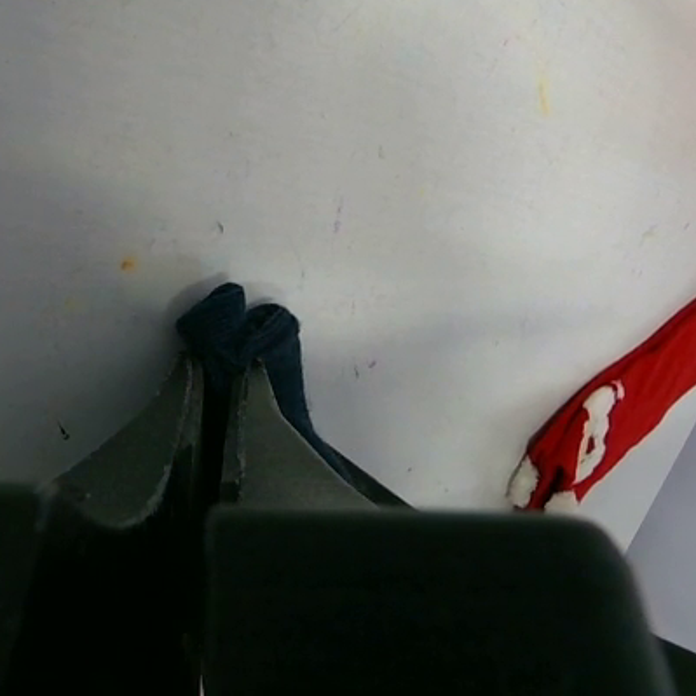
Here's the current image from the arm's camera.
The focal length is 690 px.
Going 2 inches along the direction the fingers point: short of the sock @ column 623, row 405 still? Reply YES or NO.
YES

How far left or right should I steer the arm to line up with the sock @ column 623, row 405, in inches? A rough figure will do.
8 inches right

